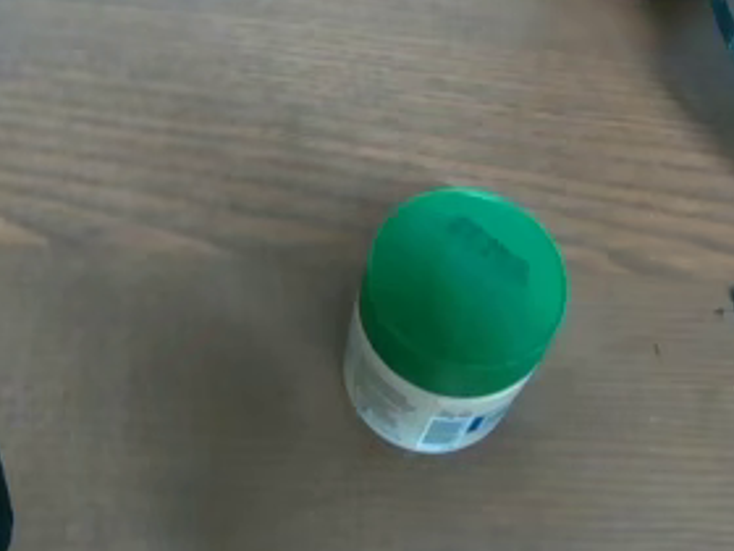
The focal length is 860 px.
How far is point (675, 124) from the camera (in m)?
0.439
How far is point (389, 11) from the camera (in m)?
0.456
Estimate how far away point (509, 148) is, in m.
0.414
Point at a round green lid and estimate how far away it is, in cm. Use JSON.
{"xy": [465, 279], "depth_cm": 27.0}
